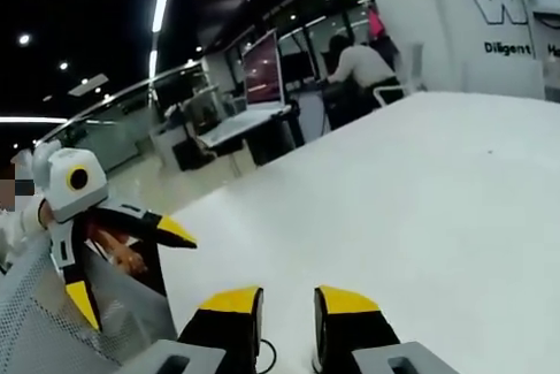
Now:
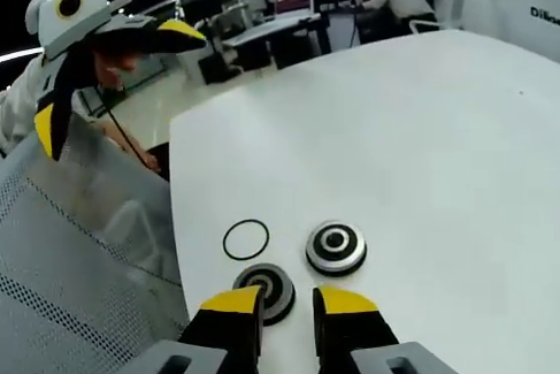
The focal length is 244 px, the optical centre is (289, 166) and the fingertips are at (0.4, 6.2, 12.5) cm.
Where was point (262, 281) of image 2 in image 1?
out of view
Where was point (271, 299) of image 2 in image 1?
out of view
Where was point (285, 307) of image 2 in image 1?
out of view
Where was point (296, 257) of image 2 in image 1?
[304, 370]
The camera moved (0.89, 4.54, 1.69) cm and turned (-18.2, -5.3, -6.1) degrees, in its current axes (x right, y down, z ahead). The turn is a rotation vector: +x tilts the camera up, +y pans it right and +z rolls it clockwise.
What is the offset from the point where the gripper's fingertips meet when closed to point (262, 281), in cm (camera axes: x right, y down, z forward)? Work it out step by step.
Match in image 1: out of view, so can't triangulate
Estimated depth ≈ 14.9 cm
Right of the camera ≈ -1.8 cm
Down from the camera ≈ 7.6 cm
From the fingertips = (right, down, depth) - fingertips = (-1.8, 7.6, 14.9) - (0.4, 6.2, 12.5) = (-2.2, 1.4, 2.4) cm
Would closing now pinch that exact spot? no
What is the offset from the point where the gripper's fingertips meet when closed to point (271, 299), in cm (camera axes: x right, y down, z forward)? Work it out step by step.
Match in image 1: out of view, so can't triangulate
Estimated depth ≈ 13.9 cm
Right of the camera ≈ -1.1 cm
Down from the camera ≈ 8.5 cm
From the fingertips = (right, down, depth) - fingertips = (-1.1, 8.5, 13.9) - (0.4, 6.2, 12.5) = (-1.5, 2.3, 1.4) cm
Would closing now pinch that exact spot? no
